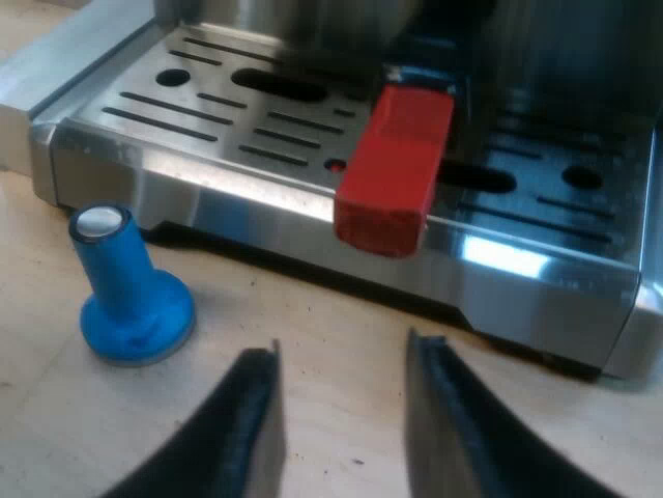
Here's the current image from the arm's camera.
The blue tamper near (130, 296) lies at roughly twenty-seven centimetres from the camera.
Point (373, 354) lies at roughly thirty centimetres from the camera.
In the depth comparison of point (257, 359) and the drip tray near (207, 156), the closer one is point (257, 359).
The blue tamper near (130, 296) and the drip tray near (207, 156) sit about eight centimetres from each other.
